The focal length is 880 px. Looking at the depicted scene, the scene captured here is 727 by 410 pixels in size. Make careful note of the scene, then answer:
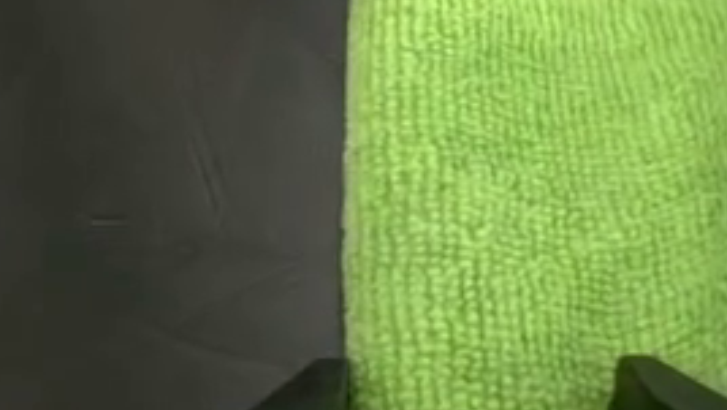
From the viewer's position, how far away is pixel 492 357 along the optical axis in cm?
10.6

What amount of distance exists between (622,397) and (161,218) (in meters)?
0.071

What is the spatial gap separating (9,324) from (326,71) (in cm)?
6.3

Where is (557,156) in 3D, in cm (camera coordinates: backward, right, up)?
(-12.2, 2.7, 0.7)

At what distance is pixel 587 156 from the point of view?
0.402ft

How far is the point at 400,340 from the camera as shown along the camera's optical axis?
0.106 m

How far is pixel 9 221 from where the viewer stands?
0.430 ft

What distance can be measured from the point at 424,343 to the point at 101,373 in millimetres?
45

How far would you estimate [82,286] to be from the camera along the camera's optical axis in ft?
0.411

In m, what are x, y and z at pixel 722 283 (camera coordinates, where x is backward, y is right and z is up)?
(-0.113, 0.047, -0.010)

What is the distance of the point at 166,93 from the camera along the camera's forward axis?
0.145 meters

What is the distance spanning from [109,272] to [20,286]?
1.2cm

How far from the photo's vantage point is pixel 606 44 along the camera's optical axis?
132 millimetres

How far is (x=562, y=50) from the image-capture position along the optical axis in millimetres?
131

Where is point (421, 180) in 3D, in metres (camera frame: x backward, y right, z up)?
(-0.117, 0.008, 0.003)

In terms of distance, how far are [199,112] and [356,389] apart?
0.059 meters

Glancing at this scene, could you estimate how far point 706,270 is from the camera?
115 millimetres
